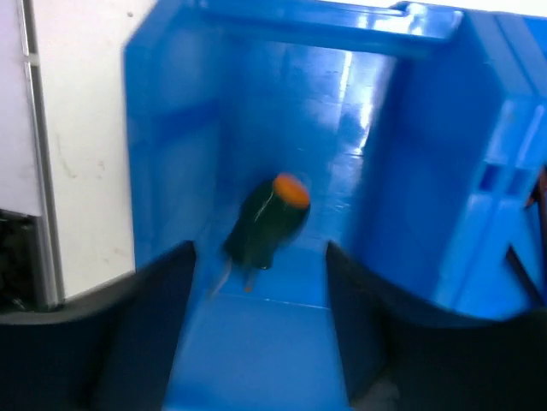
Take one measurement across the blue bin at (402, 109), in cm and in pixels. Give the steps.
Physical span ≈ 16.3 cm
Edges: (132, 205), (521, 205)
Apparent span = 521 - 132 = 389 px
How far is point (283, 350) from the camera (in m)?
0.245
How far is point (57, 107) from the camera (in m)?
0.246
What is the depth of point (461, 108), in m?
0.148
